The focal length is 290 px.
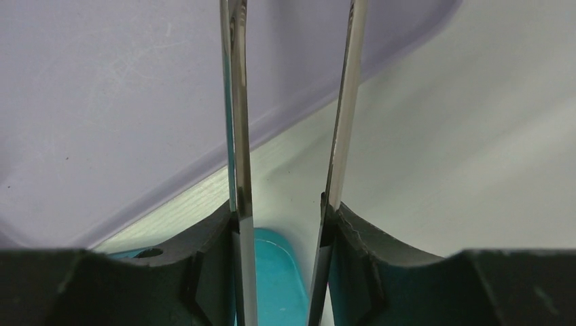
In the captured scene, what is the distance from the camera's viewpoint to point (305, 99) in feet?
0.490

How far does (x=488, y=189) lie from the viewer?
17.0cm

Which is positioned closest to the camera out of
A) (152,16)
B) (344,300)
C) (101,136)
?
(344,300)

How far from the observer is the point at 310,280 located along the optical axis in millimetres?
197

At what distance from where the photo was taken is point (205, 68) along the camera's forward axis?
0.473ft

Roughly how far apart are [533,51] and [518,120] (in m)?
0.034

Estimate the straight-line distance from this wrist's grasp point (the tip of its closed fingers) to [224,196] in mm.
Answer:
44

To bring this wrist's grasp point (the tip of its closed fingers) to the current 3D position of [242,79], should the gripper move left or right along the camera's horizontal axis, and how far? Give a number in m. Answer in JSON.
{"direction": "left", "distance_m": 0.020}

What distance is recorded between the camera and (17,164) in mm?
167

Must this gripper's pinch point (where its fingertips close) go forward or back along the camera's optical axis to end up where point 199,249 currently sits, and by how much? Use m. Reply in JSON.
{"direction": "back", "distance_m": 0.073}

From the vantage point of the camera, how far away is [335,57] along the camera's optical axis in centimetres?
14.1

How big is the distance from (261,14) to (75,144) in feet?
0.404

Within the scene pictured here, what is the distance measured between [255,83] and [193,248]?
94 millimetres

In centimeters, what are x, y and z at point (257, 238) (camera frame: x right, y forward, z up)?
(-1.8, 18.2, -4.6)

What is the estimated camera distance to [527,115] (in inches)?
6.01

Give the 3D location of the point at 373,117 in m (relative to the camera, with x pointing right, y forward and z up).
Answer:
(0.046, 0.154, 0.025)

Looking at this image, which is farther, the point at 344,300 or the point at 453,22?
the point at 453,22

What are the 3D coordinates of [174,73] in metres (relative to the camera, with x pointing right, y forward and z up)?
(-0.055, 0.145, 0.045)

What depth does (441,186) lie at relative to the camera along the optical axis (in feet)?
0.557

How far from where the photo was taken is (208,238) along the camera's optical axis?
0.086 m

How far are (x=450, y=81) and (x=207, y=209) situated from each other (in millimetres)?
151

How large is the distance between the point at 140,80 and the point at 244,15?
0.204 feet

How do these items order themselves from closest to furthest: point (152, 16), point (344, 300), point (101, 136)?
point (344, 300) < point (152, 16) < point (101, 136)

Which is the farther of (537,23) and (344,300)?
(537,23)

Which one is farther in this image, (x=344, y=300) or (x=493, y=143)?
(x=493, y=143)

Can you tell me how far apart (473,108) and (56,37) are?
21.0 cm

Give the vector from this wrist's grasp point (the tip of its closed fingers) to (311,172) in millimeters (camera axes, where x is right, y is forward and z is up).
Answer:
(16, 18, 12)
